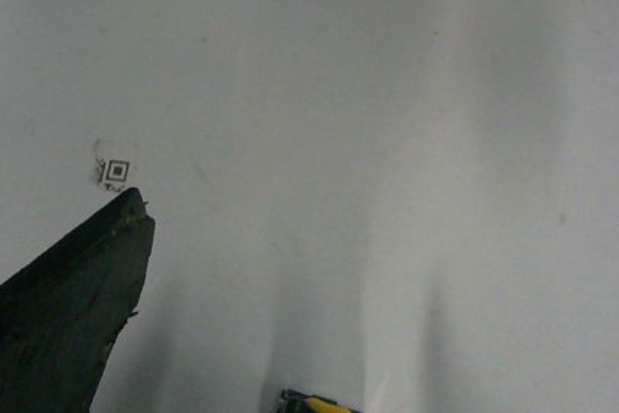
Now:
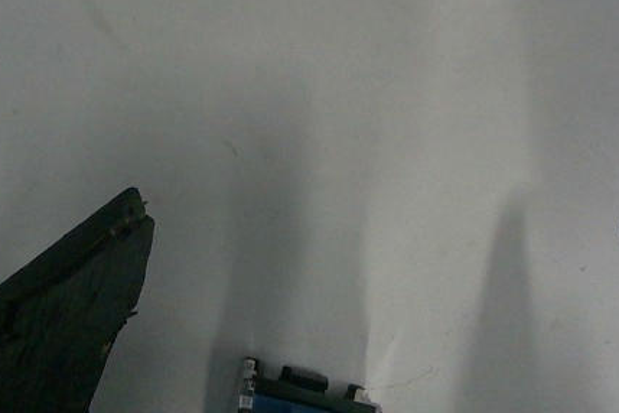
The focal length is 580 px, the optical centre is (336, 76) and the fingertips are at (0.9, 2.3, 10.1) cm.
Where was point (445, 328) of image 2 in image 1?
[418, 372]
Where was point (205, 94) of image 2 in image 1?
[261, 213]
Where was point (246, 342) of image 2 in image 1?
[285, 380]
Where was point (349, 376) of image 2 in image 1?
[353, 405]
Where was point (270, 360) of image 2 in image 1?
[302, 392]
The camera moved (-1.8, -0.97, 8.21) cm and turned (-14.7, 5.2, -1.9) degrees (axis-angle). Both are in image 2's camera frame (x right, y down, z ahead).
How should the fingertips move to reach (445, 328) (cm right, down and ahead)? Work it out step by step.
Match in image 1: (418, 372)
Lens distortion: small
Without the rotation = (418, 372) rotated by (14.7, -5.2, 1.9) degrees = (353, 203)
Shift in y = 203 - 328 = -125 px
Pixels from centre = 203 - 76 = 127 px
Depth = (focal length × move down - pixels from centre × move ahead) / shift = (580 × (-0.97) - 127 × 8.21) / (-125) = (-562.6 - 1042.67) / (-125) = -1605.27 / (-125) = 12.8 cm
Right of the camera = (x - centre x) × depth / focal length = (445 - 336) × 12.8 / 580 = 2.4 cm
Down from the camera = (y - centre y) × depth / focal length = (328 - 76) × 12.8 / 580 = 5.6 cm
From the fingertips = (right, down, depth) - fingertips = (2.4, 5.6, 12.8) - (0.9, 2.3, 10.1) = (1.5, 3.3, 2.7) cm
Would the fingertips close on that exact spot? no
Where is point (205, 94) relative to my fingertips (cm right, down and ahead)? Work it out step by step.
Match in image 1: (261, 213)
Lens distortion: small
Without the rotation = (261, 213) rotated by (14.7, -5.2, 1.9) degrees = (207, 59)
Shift in y = 59 - 94 = -35 px
Pixels from centre = 59 - 76 = -17 px
Depth = (focal length × move down - pixels from centre × move ahead) / shift = (580 × (-0.97) - (-17) × 8.21) / (-35) = (-562.6 - (-139.57)) / (-35) = -423.03 / (-35) = 12.1 cm
Right of the camera = (x - centre x) × depth / focal length = (205 - 336) × 12.1 / 580 = -2.7 cm
Down from the camera = (y - centre y) × depth / focal length = (94 - 76) × 12.1 / 580 = 0.4 cm
From the fingertips = (right, down, depth) - fingertips = (-2.7, 0.4, 12.1) - (0.9, 2.3, 10.1) = (-3.6, -1.9, 2.0) cm
Would the fingertips close on that exact spot? no
